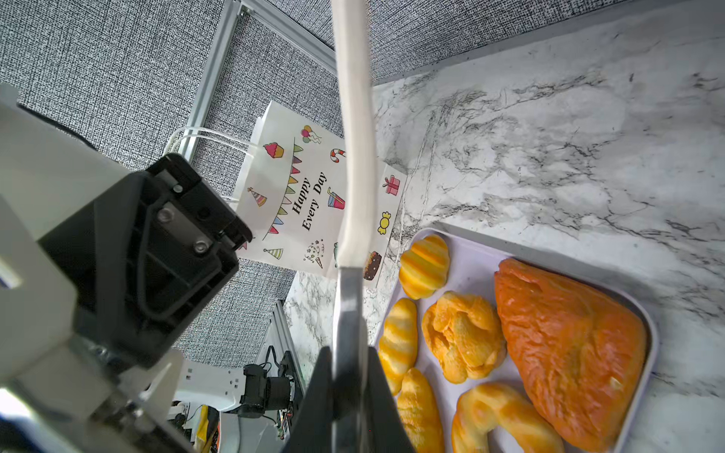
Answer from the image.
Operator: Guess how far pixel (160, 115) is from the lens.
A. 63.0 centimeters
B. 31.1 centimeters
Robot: A. 63.0 centimeters
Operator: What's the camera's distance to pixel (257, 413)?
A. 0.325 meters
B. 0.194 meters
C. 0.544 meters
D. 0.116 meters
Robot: C. 0.544 meters
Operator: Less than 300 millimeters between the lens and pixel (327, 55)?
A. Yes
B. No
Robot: B. No
